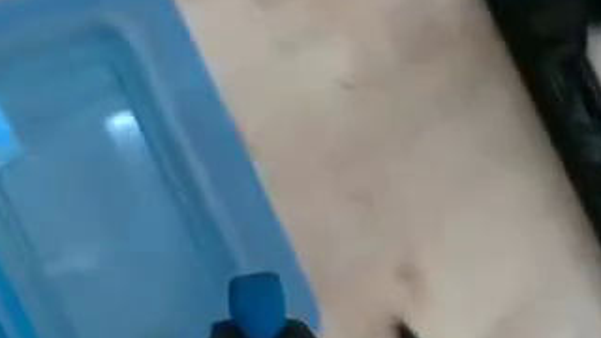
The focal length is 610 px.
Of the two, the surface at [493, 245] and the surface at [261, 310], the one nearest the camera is the surface at [261, 310].
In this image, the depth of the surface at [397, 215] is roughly 17.0 inches.
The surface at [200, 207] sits 13.1 inches from the camera.
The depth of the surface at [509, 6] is 22.0 inches.
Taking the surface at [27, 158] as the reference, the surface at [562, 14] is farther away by 10.0 inches.
